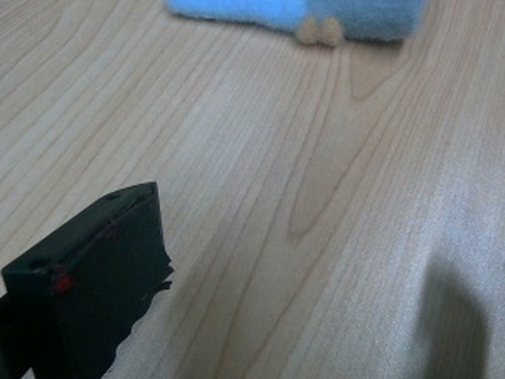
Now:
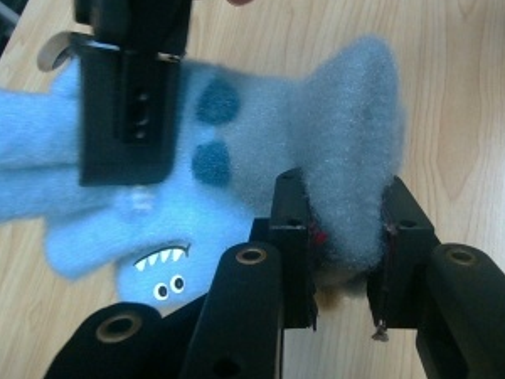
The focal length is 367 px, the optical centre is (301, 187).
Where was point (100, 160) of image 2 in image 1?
moved
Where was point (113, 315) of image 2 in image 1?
on the gripper
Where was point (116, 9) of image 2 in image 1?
moved
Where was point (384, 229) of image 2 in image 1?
moved
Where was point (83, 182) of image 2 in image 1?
moved
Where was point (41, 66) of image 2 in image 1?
out of view
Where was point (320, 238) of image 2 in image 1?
moved
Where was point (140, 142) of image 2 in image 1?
moved
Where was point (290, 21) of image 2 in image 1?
out of view
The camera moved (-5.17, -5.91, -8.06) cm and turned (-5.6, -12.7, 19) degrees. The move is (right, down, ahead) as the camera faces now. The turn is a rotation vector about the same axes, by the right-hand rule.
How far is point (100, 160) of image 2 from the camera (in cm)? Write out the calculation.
In image 1: it moved, so can't triangulate
Depth ≈ 9.9 cm
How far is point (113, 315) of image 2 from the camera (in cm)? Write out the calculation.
In image 1: it moves with the camera, so can't triangulate
Depth ≈ 5.8 cm
